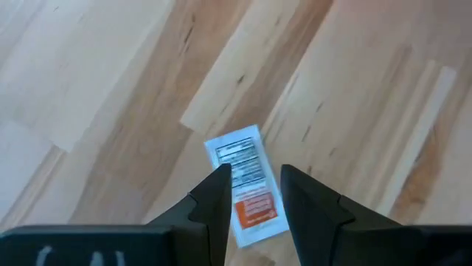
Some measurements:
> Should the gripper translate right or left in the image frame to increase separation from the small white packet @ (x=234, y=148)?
right
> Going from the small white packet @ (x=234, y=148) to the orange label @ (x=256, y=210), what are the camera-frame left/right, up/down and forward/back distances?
1.2 centimetres to the right; 3.4 centimetres down; 0.3 centimetres back
